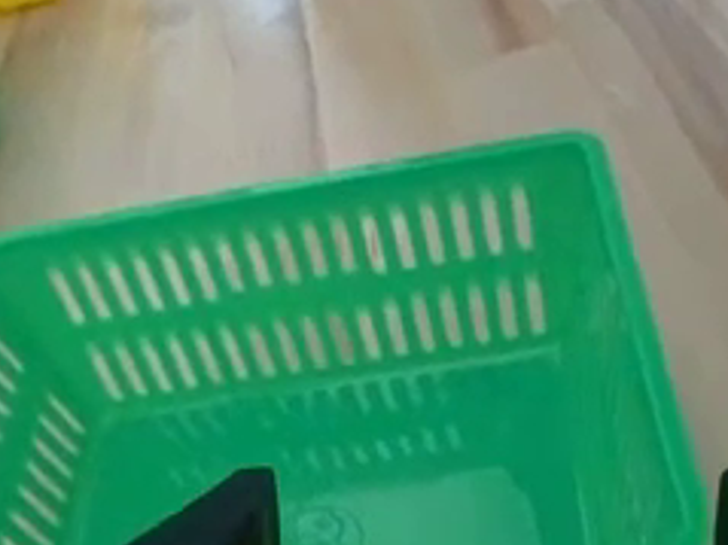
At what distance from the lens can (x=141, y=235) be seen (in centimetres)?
23.8

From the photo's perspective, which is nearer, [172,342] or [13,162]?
[172,342]

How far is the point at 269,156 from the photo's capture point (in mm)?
350

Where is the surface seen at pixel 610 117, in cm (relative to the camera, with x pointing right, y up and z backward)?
(8.1, 5.0, -32.3)

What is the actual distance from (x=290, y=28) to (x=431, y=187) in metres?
0.21

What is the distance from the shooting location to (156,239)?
238 mm

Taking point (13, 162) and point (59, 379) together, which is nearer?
point (59, 379)

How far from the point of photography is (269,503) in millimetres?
95

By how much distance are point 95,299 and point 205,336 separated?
0.092ft

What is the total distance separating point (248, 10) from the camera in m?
0.44

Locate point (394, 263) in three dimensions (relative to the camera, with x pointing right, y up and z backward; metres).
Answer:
(0.008, 0.002, -0.240)

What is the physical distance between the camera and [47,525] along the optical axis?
0.23 m

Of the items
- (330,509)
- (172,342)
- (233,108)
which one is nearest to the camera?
(330,509)

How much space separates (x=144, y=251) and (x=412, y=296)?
0.07 m

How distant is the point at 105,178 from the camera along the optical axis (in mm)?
363

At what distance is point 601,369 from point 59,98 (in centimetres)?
29.0

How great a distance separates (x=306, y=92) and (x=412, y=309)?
0.15 metres

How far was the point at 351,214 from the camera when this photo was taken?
23.3cm

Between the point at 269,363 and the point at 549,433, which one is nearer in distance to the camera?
the point at 549,433

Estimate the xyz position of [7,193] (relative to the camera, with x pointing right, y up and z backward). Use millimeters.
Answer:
(-129, 28, -370)

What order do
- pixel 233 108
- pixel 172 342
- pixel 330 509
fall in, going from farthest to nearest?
1. pixel 233 108
2. pixel 172 342
3. pixel 330 509

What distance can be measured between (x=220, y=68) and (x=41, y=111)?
7.5cm

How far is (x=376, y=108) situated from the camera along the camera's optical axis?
0.36 metres
